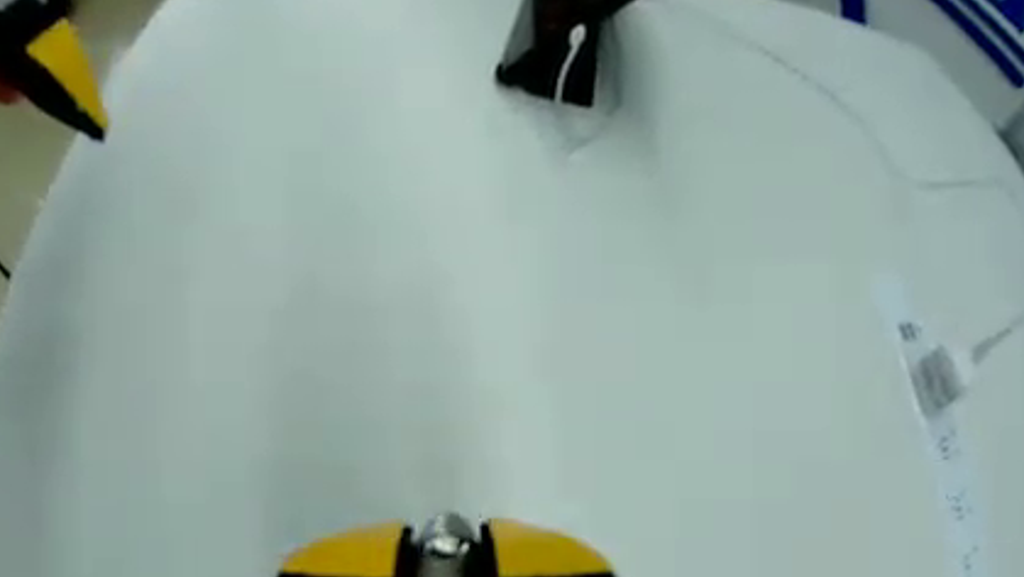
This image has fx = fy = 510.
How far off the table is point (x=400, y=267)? about 0.0 cm
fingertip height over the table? about 7.3 cm
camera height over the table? about 21.2 cm
